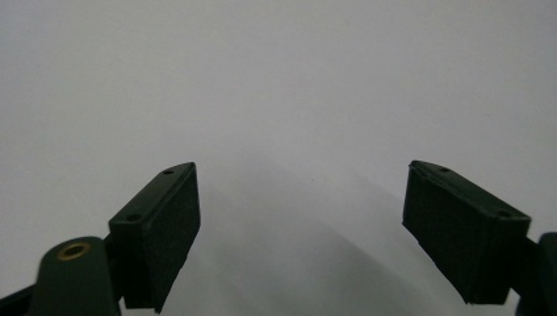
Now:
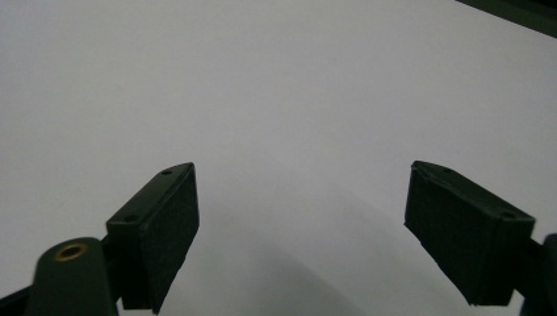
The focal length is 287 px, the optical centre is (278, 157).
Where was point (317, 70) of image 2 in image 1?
[330, 36]
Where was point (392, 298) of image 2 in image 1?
[425, 276]
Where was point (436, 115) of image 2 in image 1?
[463, 80]
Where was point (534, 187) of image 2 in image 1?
out of view
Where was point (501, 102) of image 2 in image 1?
[535, 63]
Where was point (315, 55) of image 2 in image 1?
[328, 21]
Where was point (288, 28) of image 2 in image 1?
out of view
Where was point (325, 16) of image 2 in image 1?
out of view
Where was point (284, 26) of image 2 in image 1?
out of view
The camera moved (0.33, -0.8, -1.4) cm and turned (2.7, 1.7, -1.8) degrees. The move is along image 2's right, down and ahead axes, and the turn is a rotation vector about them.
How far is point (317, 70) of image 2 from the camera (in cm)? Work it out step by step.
Match in image 1: (330, 36)
Lens distortion: small
Corrected for the turn = (330, 36) rotated by (-2.7, -1.7, 1.8) degrees = (324, 54)
Shift in y = 54 − 70 = -16 px
Pixels from centre = 54 − 157 = -103 px
Depth = (focal length × move down − pixels from centre × move ahead) ÷ shift = (287 × (-0.8) − (-103) × (-1.4)) ÷ (-16) = (-229.6 − 144.2) ÷ (-16) = -373.8 ÷ (-16) = 23.4 cm
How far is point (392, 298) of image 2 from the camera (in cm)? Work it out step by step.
Match in image 1: (425, 276)
Lens distortion: small
Corrected for the turn = (425, 276) rotated by (-2.7, -1.7, 1.8) degrees = (413, 295)
Shift in x = 413 − 392 = 21 px
Pixels from centre = 413 − 278 = 135 px
Depth = (focal length × move right − pixels from centre × move ahead) ÷ shift = (287 × 0.33 − 135 × (-1.4)) ÷ 21 = (94.71 − (-189)) ÷ 21 = 283.71 ÷ 21 = 13.5 cm
